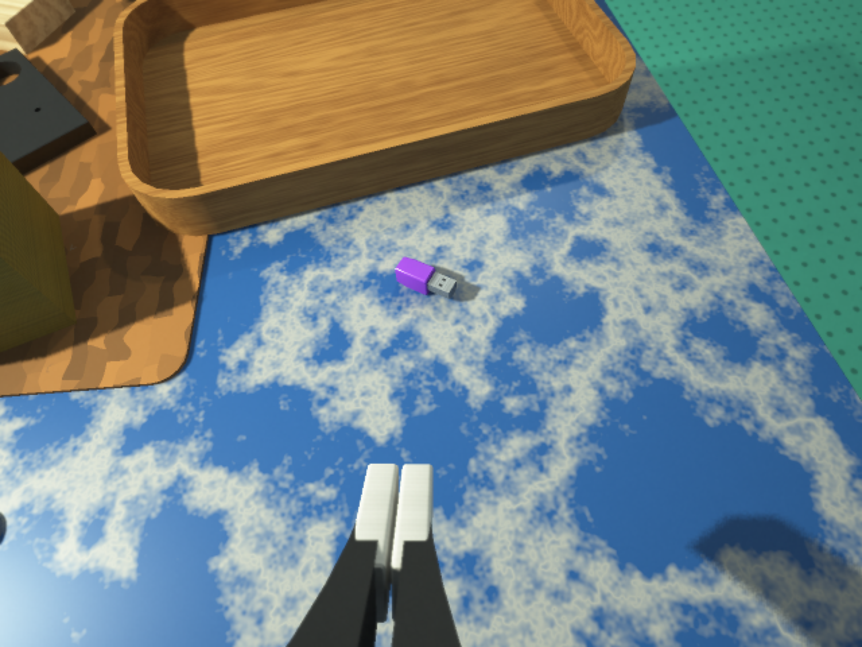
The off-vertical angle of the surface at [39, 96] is 90 deg.
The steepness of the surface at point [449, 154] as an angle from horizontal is 90 deg.
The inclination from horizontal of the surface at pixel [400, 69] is 0 deg.
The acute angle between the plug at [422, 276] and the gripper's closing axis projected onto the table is 27 deg.
